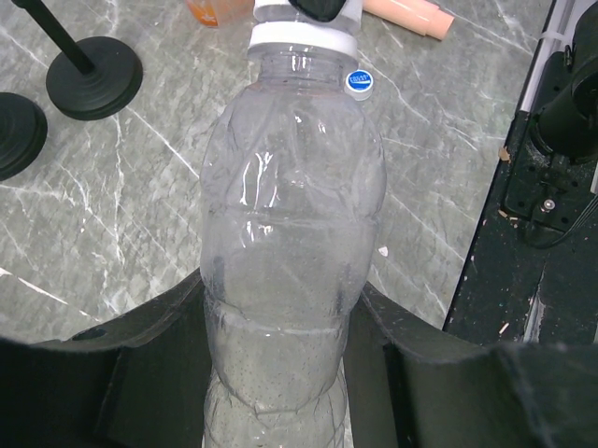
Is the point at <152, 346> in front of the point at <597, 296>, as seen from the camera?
yes

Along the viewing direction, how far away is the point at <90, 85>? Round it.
roughly 41cm

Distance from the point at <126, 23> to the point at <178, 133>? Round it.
roughly 18cm

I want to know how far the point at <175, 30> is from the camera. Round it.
roughly 45cm

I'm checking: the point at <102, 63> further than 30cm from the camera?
yes

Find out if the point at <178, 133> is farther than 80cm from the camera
no

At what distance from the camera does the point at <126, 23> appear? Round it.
roughly 46cm

